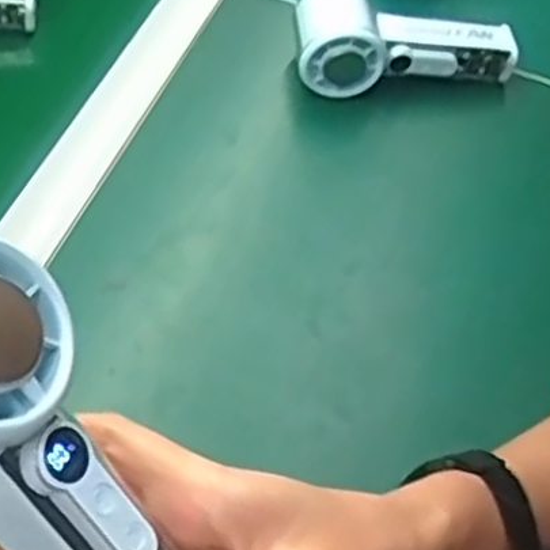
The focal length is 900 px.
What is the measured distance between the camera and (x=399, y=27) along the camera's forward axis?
1.996 ft

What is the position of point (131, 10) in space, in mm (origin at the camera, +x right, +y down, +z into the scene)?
(-174, -320, 1085)

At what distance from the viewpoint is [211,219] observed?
0.56 metres

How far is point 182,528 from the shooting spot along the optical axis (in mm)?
271

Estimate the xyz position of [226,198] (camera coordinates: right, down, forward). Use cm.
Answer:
(-3.1, -4.8, 56.5)

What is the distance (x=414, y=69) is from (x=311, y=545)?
42.9 centimetres

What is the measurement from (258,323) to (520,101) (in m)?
0.28

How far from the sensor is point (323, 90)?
2.009ft

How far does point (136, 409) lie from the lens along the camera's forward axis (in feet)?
1.59

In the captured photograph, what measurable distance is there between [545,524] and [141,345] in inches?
8.98

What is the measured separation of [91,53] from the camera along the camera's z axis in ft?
3.74

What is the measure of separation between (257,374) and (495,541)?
193 millimetres

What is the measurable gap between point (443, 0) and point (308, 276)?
1.107 ft

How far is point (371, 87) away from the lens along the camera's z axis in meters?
0.61

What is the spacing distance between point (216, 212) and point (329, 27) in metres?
0.15

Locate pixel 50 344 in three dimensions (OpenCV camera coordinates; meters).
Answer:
(-0.062, 0.019, 0.251)

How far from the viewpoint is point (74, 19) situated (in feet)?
3.64

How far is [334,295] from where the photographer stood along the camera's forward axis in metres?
0.53
